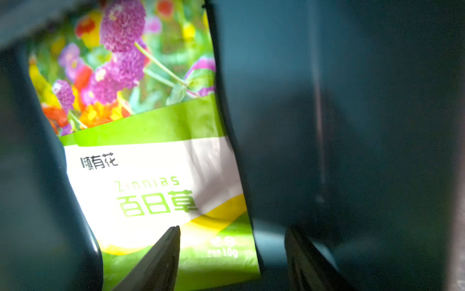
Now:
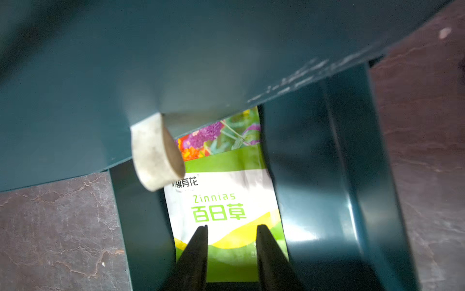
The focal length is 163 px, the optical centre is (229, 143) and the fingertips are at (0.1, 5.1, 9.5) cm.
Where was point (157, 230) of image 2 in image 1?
[43, 226]
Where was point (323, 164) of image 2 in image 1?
[300, 125]
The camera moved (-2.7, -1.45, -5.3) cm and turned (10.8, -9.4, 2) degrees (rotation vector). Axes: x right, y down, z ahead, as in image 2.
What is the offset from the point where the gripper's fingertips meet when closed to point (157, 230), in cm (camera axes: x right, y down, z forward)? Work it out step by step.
In image 1: (43, 226)
Lens distortion: small
With the camera's turn undone = (43, 226) rotated by (-10.8, 9.4, -2) degrees = (82, 258)
Disparity in x = 82 - 157 = -75 px
Pixels from centre = 82 - 229 = -147 px
Depth = (focal length · move right - pixels from centre · move ahead) / disparity = (163 · (-2.7) - (-147) · (-5.3)) / (-75) = (-440.1 - 779.1) / (-75) = -1219.2 / (-75) = 16.3 cm
Right of the camera ≈ -7.3 cm
Down from the camera ≈ 8.1 cm
From the fingertips = (right, down, depth) - fingertips = (-7.3, 8.1, 16.3) - (0.1, 5.1, 9.5) = (-7.4, 3.0, 6.8) cm
Would the fingertips close on that exact spot? no
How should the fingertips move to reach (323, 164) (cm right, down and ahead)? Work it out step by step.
In image 1: (300, 125)
Lens distortion: small, but non-square pixels can throw off triangulation
Depth by eye ≈ 13.9 cm
Right of the camera = (x - centre x) · depth / focal length = (323 - 229) · 13.9 / 163 = 8.0 cm
Down from the camera = (y - centre y) · depth / focal length = (164 - 143) · 13.9 / 163 = 1.8 cm
From the fingertips = (right, down, depth) - fingertips = (8.0, 1.8, 13.9) - (0.1, 5.1, 9.5) = (7.9, -3.3, 4.4) cm
Would the fingertips close on that exact spot? no
